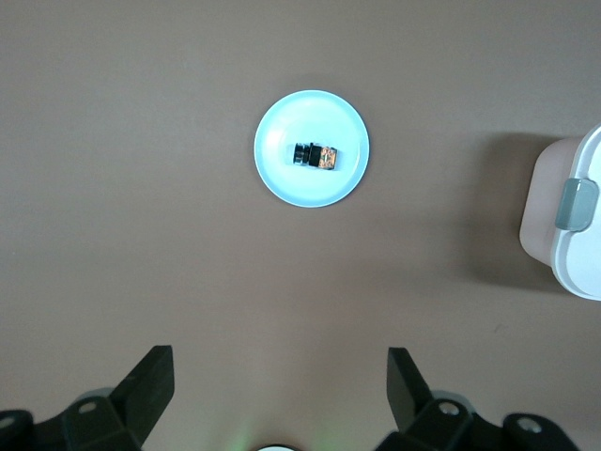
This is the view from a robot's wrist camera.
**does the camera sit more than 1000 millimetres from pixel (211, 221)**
No

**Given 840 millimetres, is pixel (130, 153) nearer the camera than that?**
Yes

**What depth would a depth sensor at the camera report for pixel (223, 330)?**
667 millimetres

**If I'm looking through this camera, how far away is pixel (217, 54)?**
585 millimetres

